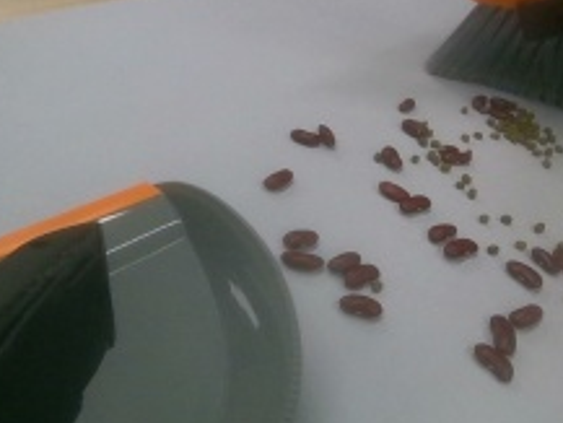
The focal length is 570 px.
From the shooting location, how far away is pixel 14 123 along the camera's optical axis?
0.283 meters

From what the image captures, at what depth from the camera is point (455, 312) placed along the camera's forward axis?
0.220m

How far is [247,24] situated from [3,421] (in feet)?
1.197

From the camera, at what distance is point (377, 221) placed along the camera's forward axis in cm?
25.5

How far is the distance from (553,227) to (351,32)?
21.1 cm

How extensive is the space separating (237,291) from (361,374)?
5.3 centimetres

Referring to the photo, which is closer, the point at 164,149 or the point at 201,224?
the point at 201,224

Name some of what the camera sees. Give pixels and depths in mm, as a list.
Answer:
- dustpan (195,328): 201 mm

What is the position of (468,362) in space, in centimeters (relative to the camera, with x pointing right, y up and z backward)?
(6.8, -5.5, -20.3)

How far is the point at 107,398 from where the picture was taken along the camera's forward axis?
17.9 cm

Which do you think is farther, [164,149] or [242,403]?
[164,149]

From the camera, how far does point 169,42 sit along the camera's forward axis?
36.3 centimetres

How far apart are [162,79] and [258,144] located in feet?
0.263

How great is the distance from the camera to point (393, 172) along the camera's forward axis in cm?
28.4

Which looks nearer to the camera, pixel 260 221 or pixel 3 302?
pixel 3 302

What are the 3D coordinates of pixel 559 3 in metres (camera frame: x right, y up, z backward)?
(0.149, 0.112, -0.295)

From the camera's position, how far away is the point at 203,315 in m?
0.205

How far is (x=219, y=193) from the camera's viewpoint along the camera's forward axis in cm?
25.9
